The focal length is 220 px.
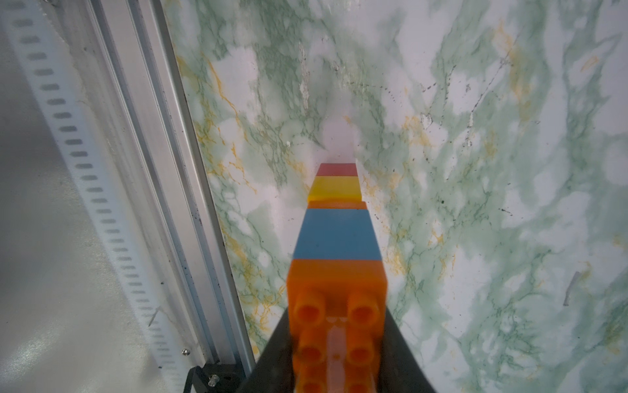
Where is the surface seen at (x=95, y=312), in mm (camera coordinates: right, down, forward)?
(-285, 137, 269)

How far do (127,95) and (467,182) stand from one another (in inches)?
12.09

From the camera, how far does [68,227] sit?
23.3 cm

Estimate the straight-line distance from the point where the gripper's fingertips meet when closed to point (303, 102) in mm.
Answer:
152

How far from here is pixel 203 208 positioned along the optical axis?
0.219 metres

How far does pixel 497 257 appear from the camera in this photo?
8.71 inches

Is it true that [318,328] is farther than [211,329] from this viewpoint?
No

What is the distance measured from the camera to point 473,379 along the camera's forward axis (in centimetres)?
27.9

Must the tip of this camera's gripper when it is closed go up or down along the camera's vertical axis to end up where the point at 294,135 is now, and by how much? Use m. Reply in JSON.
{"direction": "up", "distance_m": 0.098}

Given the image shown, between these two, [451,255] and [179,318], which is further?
[179,318]

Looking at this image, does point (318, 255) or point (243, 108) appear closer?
point (318, 255)

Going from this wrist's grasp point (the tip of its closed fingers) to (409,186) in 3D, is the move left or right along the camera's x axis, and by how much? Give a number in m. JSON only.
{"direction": "right", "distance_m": 0.072}

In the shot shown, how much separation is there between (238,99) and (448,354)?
0.351 meters

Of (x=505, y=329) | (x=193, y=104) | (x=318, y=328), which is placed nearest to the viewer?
(x=318, y=328)

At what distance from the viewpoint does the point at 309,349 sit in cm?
7.1

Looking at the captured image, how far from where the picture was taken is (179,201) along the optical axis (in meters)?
0.217

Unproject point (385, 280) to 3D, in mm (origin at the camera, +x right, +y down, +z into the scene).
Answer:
(18, 25, 66)

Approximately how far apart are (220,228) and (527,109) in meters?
0.294

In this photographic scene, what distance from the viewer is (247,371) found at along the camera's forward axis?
29.3 centimetres

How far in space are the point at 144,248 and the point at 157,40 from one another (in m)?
0.191

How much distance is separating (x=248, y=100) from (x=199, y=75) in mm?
44

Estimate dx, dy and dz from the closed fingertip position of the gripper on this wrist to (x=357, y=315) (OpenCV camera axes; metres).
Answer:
(0.005, -0.016, -0.027)

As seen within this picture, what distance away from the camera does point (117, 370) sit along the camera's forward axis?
0.991ft

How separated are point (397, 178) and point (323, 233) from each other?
134mm

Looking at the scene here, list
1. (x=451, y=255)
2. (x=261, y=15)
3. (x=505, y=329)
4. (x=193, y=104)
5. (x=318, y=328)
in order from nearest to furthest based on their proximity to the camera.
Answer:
(x=318, y=328) → (x=261, y=15) → (x=193, y=104) → (x=451, y=255) → (x=505, y=329)

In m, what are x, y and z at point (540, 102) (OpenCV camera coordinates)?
(0.172, -0.067, 0.175)

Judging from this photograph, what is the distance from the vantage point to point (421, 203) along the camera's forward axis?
0.206 metres
